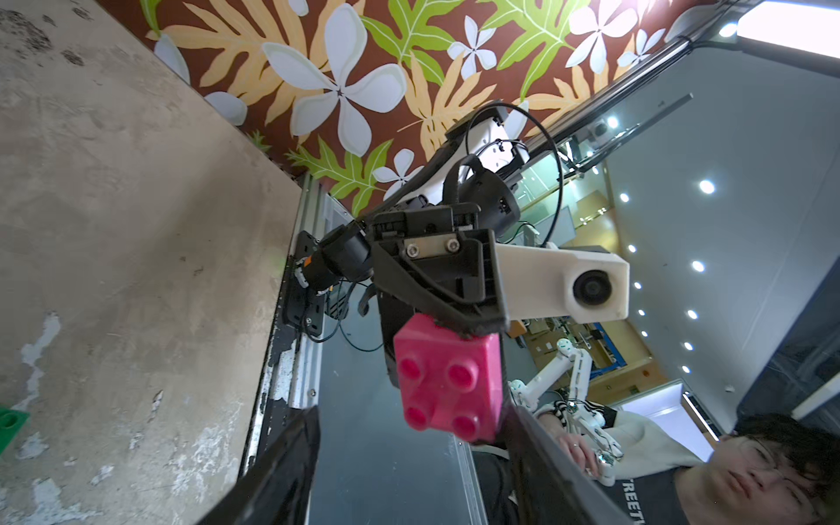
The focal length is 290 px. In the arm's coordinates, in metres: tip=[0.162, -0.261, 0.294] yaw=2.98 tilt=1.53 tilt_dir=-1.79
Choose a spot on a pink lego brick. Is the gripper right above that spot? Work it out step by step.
Pink lego brick: at (447, 367)
Where the gripper would land: (417, 423)
Gap right in the image ≈ -0.010 m, after correcting for the viewing angle (in raw pixels, the point is right of the landing spot)
Gap up in the image ≈ 0.005 m
Image right, in the arm's axes = (cos(yaw), sin(yaw)) = (cos(2.98), sin(2.98)) = (-0.987, 0.161)
Image up, in the arm's axes = (-sin(yaw), cos(yaw)) = (-0.161, -0.987)
Move = gap right · image right + gap up · image up = -0.010 · (-0.987, 0.161) + 0.005 · (-0.161, -0.987) = (0.009, -0.007) m
Target = tip + move = (0.162, -0.261) + (0.009, -0.007) = (0.171, -0.268) m
Distance to move = √(0.009² + (-0.007)²) = 0.011 m
Lined up (within 0.02 m)? 0.011 < 0.02, so yes
